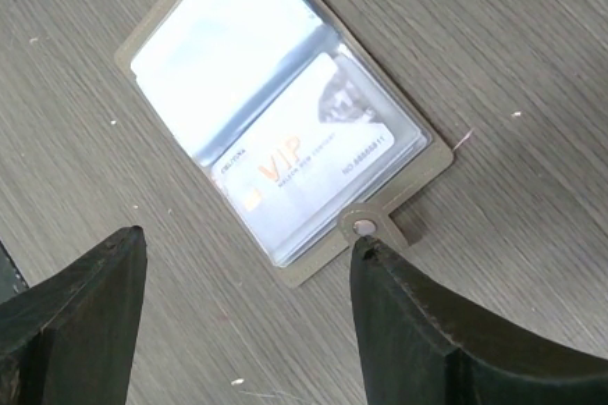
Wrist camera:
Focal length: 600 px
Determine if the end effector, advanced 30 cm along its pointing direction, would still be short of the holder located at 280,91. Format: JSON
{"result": false}
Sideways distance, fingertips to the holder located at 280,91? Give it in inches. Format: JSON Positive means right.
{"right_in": 0.6}
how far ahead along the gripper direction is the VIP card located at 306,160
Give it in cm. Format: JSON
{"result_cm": 10.1}
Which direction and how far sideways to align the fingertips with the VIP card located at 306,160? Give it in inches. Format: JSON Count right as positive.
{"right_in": 1.0}
